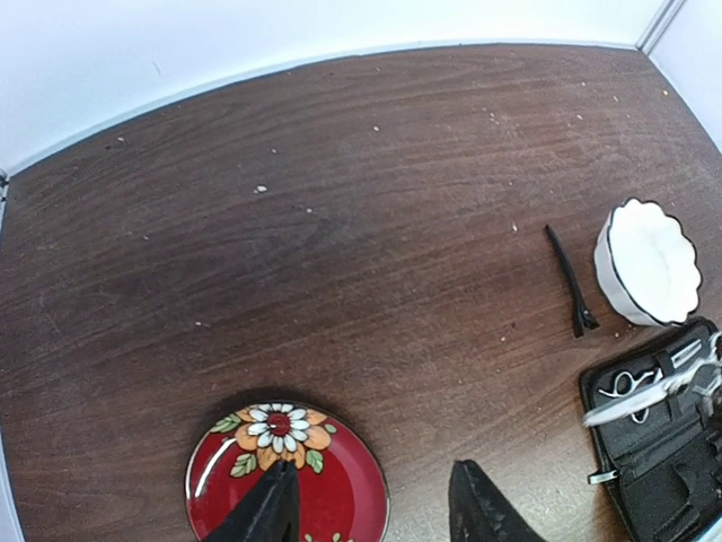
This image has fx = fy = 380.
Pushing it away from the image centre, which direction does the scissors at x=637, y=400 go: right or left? Right
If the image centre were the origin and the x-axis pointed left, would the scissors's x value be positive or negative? Negative
